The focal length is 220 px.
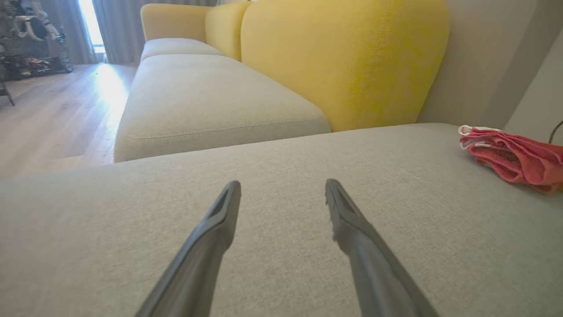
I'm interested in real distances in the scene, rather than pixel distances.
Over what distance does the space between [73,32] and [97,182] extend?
11.883 ft

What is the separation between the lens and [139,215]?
0.687 feet

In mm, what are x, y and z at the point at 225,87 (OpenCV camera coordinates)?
(-180, -258, 685)

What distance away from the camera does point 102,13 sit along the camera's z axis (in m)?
2.543

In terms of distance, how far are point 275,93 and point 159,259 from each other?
63.3cm

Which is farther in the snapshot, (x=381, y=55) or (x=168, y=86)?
(x=168, y=86)

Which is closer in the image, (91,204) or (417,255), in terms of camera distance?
(417,255)

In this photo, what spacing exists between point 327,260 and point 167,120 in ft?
1.522

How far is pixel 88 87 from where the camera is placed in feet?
6.047

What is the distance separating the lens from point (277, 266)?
0.568 ft

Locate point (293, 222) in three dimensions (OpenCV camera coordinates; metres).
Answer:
(0.011, 0.054, 0.212)

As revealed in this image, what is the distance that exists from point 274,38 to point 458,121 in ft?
2.598

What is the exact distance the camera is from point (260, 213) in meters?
0.219

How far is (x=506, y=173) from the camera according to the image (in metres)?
0.307

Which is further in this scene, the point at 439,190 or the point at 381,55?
the point at 381,55

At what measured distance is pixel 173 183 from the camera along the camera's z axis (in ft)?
0.841

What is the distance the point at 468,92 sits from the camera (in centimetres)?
60.9

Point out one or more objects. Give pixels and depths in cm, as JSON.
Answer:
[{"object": "garment", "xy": [514, 158], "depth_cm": 30.1}, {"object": "yellow backrest", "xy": [343, 61], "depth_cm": 60.9}]
